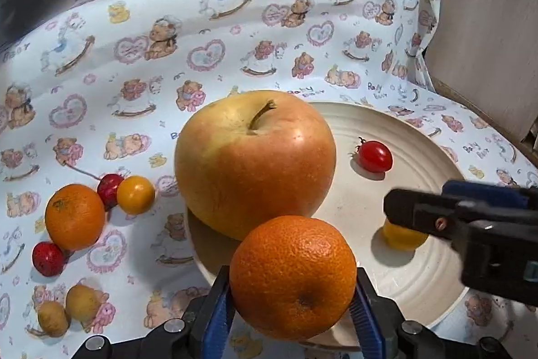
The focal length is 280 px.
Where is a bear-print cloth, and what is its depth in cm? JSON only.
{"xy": [98, 91], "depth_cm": 17.6}
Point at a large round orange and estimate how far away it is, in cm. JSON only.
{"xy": [295, 267], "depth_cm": 9.1}
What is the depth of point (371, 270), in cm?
15.9
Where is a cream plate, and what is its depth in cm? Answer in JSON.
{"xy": [420, 279], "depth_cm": 15.5}
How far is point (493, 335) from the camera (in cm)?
13.2
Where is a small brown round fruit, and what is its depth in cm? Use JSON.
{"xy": [81, 302], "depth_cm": 12.5}
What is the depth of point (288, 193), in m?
0.122
